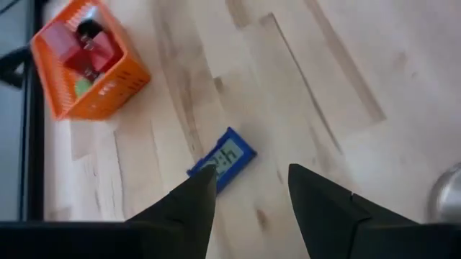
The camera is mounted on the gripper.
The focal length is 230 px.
Q1. how far away is the small blue clock from the camera in this shot
(a) 21.6 cm (b) 10.8 cm
A1. a

Q2. how far sideways is the orange basket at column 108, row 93 from the tool tip
(a) 15.1 cm left (b) 15.1 cm right
A2. a

Q3. Tell me whether the jaws would still fall short of the orange basket once pushed 30 cm along their axis.
(a) No (b) Yes
A3. a

Q4. Is the target, the small blue clock, left or right of where the fingers are?
(a) left (b) right
A4. a

